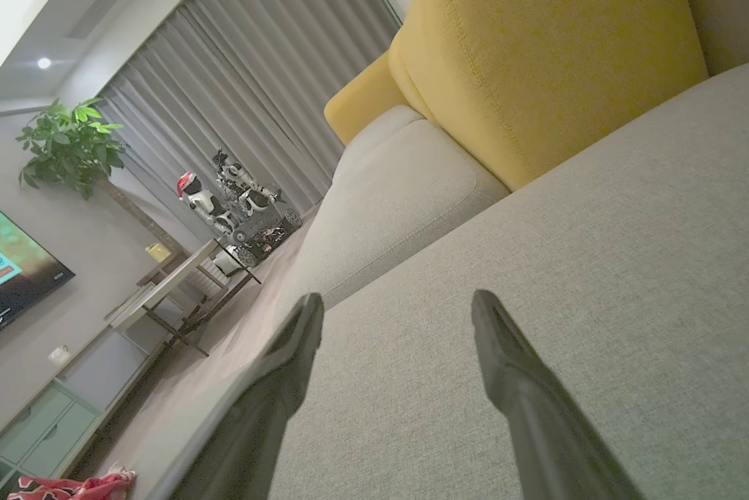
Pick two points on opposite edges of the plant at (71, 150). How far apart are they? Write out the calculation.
True size ≈ 66.5 cm
Edges: (69, 107), (74, 190)
Apparent size = √((74 - 69)² + (190 - 107)²) = 83 px
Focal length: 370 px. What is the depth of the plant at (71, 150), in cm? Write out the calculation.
Distance from the camera = focal length × true size / apparent size = 370 × 66.5 / 83 = 296.4 cm
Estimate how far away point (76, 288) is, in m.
2.650
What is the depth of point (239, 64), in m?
3.369
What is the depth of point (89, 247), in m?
2.920
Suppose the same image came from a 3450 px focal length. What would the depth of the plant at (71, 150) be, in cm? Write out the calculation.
Distance from the camera = focal length × true size / apparent size = 3450 × 66.5 / 83 = 2764.2 cm
